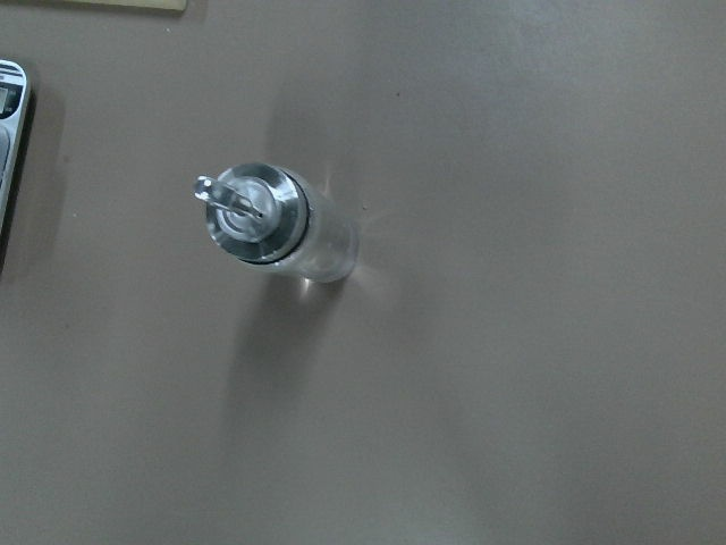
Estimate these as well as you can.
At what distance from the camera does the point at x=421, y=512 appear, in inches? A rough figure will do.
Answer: It's 17 inches away.
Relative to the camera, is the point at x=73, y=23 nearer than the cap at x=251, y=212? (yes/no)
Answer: No.
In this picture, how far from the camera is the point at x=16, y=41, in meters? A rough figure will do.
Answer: 0.48 meters.
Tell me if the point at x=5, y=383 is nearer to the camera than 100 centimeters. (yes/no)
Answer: Yes.
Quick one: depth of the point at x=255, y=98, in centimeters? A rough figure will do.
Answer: About 45 centimeters.
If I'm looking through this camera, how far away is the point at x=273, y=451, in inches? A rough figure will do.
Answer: It's 17 inches away.
